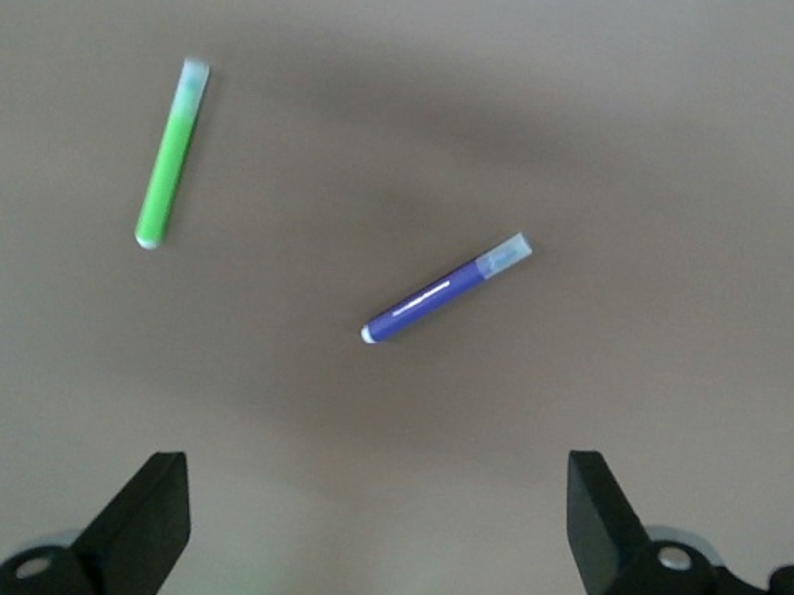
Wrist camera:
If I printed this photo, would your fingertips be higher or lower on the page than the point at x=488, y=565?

higher

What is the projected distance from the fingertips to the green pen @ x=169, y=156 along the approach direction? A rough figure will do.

approximately 0.26 metres

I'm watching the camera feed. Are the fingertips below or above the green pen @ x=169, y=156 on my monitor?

below

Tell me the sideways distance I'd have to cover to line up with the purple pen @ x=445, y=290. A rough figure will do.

0.03 metres right

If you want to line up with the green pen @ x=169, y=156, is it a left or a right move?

left

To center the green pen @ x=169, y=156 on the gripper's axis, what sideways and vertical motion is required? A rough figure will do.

0.15 metres left; 0.08 metres up

